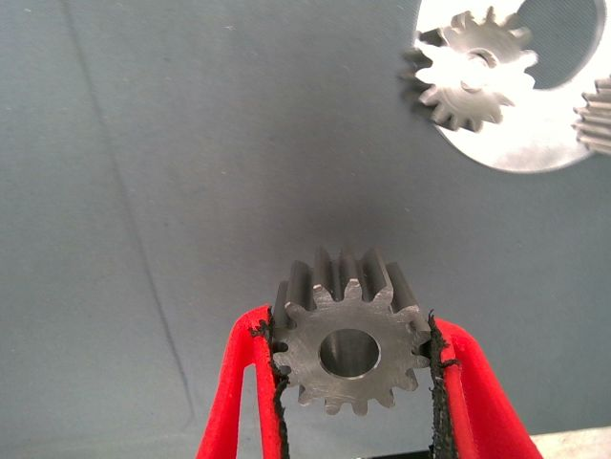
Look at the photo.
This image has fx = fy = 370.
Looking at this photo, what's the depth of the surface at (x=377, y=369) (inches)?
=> 3.6 inches
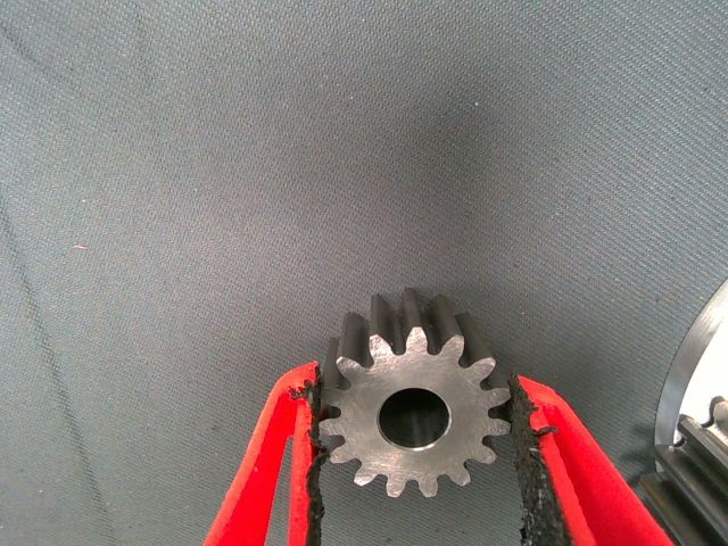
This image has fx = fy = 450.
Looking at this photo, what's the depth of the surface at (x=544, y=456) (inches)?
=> 2.9 inches
